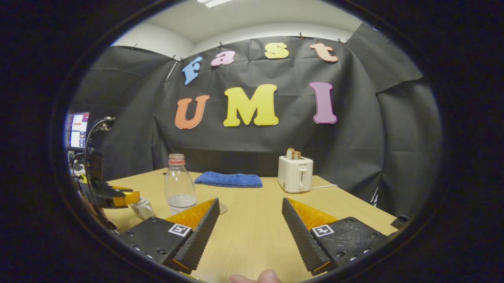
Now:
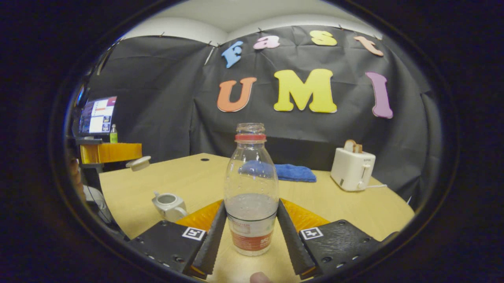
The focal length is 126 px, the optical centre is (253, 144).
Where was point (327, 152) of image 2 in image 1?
[274, 160]
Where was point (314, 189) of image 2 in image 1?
[259, 193]
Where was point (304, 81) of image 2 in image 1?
[250, 98]
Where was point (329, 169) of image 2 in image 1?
[276, 175]
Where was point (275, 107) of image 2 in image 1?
[224, 124]
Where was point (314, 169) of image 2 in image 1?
[263, 176]
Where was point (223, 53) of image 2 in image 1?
[184, 69]
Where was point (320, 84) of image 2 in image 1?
[264, 99]
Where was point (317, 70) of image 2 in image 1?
[263, 86]
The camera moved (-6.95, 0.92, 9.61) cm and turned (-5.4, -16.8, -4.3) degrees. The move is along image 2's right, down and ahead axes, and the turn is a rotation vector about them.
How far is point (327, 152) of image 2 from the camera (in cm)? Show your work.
Same point in image 1: (274, 160)
Lens distortion: too large to triangulate
Depth ~ 55.7 cm
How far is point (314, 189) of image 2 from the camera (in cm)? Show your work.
Same point in image 1: (259, 193)
Lens distortion: too large to triangulate
Depth ~ 39.8 cm
